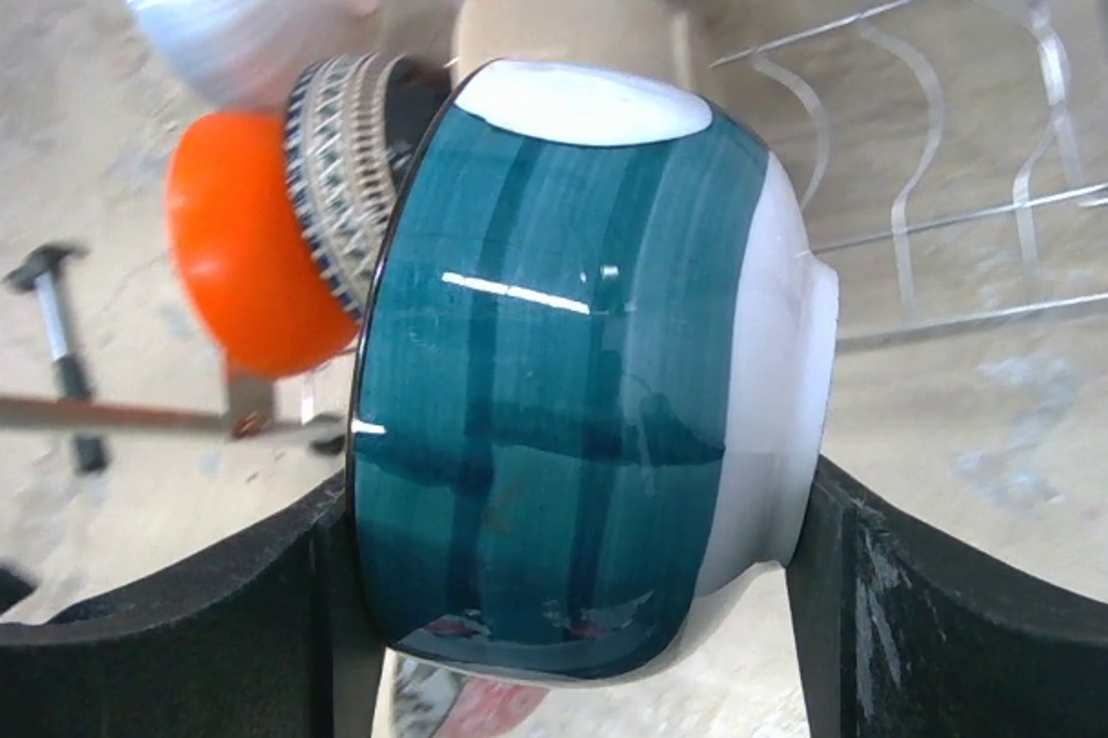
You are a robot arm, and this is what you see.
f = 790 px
1. Do you think the orange bowl @ x=277, y=322 or the teal-patterned bowl @ x=594, y=368 is closer to the camera? Reply in plain English.
The teal-patterned bowl, I think.
2. Give me the width of the teal-patterned bowl @ x=594, y=368, please. Reply in plain English.
Best guess: 0.064 m.
